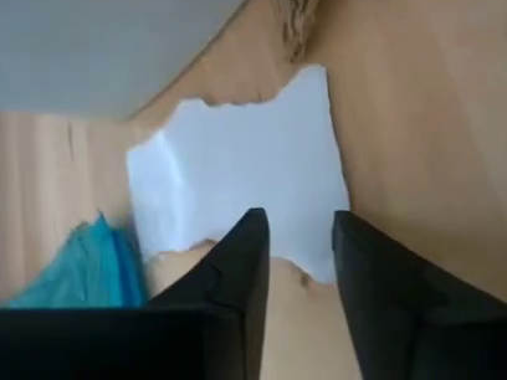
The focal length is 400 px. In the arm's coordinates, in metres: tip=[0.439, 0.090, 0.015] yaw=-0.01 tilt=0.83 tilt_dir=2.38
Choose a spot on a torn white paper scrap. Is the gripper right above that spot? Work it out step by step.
Torn white paper scrap: at (242, 169)
Where the gripper would land: (329, 231)
Error right in the picture: about -0.032 m
Error up in the picture: about 0.022 m
Picture right, in the arm's axes = (cos(yaw), sin(yaw)) = (cos(-0.01), sin(-0.01)) = (1.000, -0.010)
Picture up, in the arm's axes = (-sin(yaw), cos(yaw)) = (0.010, 1.000)
Move = error right * picture right + error up * picture up = -0.032 * (1.000, -0.010) + 0.022 * (0.010, 1.000) = (-0.032, 0.022) m
Goal = tip + move = (0.439, 0.090) + (-0.032, 0.022) = (0.407, 0.112) m
Length of the move = sqrt((-0.032)^2 + 0.022^2) = 0.039 m
Lined up (within 0.02 m)? 0.039 >= 0.02, so no
